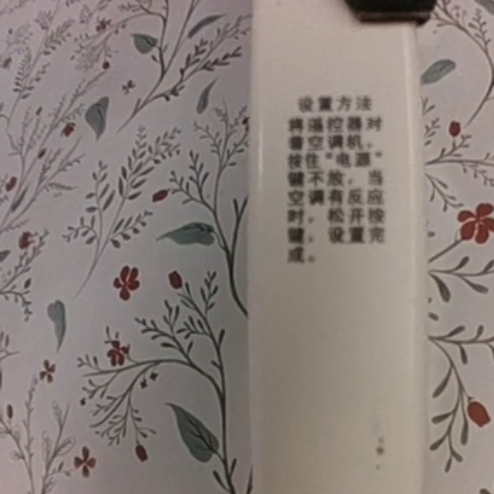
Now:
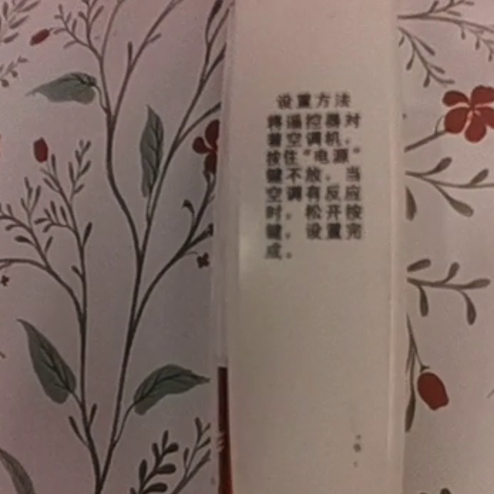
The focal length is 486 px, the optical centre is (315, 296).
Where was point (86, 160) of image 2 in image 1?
[214, 285]
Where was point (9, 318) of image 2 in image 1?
[158, 403]
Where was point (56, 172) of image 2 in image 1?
[190, 295]
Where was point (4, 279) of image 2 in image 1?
[153, 375]
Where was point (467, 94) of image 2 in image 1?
[473, 211]
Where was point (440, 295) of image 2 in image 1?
[474, 348]
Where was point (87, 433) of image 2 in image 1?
[229, 482]
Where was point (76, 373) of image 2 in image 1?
[218, 437]
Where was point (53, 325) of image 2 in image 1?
[198, 404]
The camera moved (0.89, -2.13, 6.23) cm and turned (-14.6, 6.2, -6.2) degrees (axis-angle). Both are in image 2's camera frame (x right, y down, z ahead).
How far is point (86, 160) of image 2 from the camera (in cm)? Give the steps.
Match in image 1: (214, 285)
Lens distortion: too large to triangulate
Depth: about 14.1 cm
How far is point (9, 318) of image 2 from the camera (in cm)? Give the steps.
Match in image 1: (158, 403)
Lens distortion: too large to triangulate
Depth: about 14.4 cm
